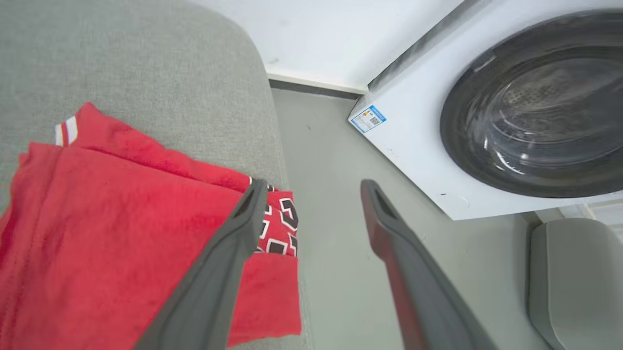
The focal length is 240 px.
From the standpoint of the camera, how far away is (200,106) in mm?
248

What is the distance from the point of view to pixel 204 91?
0.257m

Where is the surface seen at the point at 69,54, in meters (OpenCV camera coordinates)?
(-0.212, -0.103, 0.197)

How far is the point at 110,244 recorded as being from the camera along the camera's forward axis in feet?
0.560

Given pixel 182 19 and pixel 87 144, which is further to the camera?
pixel 182 19

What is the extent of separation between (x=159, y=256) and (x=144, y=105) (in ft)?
0.449

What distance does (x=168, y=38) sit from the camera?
0.258 m

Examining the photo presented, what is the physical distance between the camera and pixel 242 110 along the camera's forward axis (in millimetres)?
277

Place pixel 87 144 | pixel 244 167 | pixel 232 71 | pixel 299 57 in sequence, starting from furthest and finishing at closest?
pixel 299 57, pixel 232 71, pixel 244 167, pixel 87 144

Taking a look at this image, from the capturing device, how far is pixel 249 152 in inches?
10.36

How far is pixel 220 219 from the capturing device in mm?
219

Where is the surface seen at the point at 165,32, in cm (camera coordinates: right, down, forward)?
(-16.2, -15.6, 25.9)

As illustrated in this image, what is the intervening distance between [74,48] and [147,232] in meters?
0.179

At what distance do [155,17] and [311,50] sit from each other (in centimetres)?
39.3

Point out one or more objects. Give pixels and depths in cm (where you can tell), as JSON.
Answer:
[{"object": "jersey", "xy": [112, 233], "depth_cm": 17.3}, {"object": "floor", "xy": [331, 252]}]

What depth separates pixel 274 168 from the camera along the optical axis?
281 mm

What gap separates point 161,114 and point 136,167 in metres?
0.059

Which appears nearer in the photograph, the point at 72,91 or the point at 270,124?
the point at 72,91
